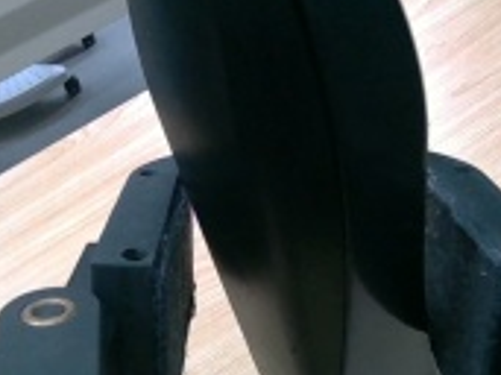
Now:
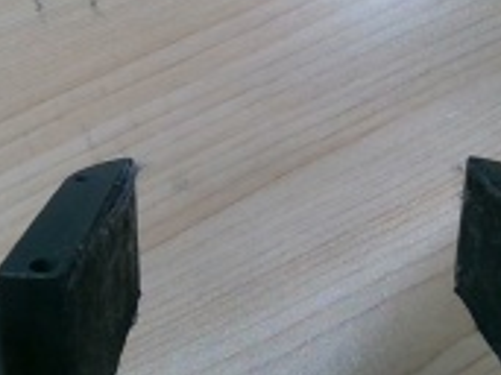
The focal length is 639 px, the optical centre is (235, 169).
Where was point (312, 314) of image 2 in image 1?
out of view
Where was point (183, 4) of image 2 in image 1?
out of view
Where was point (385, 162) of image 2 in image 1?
out of view
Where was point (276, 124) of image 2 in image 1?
out of view
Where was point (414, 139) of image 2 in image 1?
out of view
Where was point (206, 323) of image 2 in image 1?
out of view
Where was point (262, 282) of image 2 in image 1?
out of view
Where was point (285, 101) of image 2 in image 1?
out of view
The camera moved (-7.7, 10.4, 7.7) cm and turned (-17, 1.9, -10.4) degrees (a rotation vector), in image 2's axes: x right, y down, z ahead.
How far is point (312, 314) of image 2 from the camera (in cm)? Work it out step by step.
Match in image 1: out of view, so can't triangulate
Depth ≈ 16.4 cm
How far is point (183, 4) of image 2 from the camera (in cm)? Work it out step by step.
Match in image 1: out of view, so can't triangulate
Depth ≈ 24.7 cm
